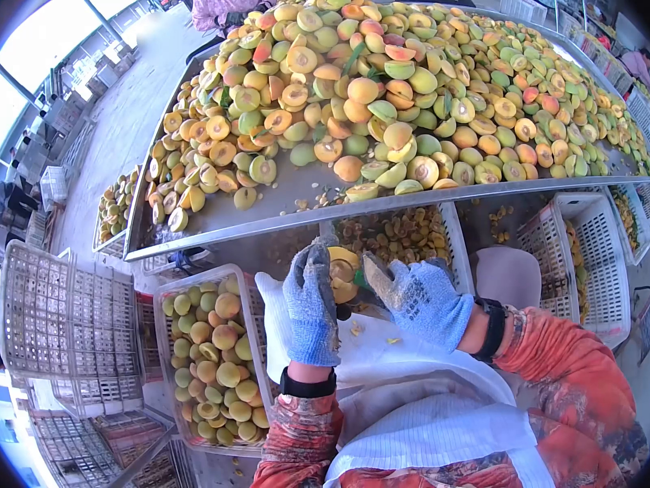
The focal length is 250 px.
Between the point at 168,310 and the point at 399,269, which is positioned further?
the point at 168,310

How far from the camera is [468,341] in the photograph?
219mm

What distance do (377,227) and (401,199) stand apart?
11.32 inches

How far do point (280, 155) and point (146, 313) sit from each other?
2.285ft

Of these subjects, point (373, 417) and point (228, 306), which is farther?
point (228, 306)

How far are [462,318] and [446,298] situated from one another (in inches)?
1.13

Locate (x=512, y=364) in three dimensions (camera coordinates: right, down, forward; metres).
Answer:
(0.213, 0.136, 0.199)

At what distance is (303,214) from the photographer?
461 millimetres

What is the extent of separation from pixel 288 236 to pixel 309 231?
0.080 metres

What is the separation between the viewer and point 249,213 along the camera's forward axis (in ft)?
1.783

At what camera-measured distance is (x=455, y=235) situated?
581mm

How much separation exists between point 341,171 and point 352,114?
128 mm

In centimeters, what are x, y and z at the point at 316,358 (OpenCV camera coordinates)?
(-0.9, 11.9, 24.1)

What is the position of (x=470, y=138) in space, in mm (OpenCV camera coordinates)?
(337, -248, 470)

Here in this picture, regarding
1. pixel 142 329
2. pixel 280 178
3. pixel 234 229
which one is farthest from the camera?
pixel 142 329

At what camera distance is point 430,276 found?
0.244m

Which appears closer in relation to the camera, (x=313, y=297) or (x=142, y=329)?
(x=313, y=297)

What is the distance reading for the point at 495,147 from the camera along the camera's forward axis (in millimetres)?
441

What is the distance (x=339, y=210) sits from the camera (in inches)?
17.45

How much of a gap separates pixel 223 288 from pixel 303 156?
41.3 centimetres

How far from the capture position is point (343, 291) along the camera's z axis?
0.902 ft

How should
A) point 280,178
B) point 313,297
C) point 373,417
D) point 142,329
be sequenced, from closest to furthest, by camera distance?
point 313,297
point 373,417
point 280,178
point 142,329

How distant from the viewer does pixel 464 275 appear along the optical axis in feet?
1.765
